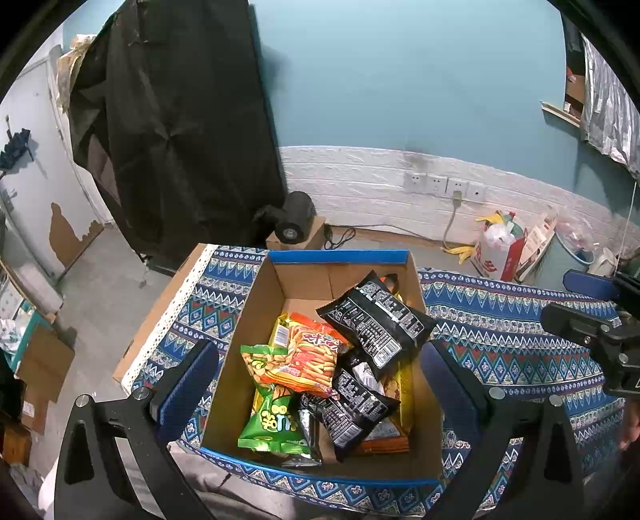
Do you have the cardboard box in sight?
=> yep
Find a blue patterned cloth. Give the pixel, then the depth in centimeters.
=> column 508, row 320, 35.2 centimetres
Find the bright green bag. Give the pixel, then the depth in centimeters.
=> column 276, row 420, 22.4 centimetres
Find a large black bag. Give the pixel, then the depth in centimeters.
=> column 376, row 320, 24.6 centimetres
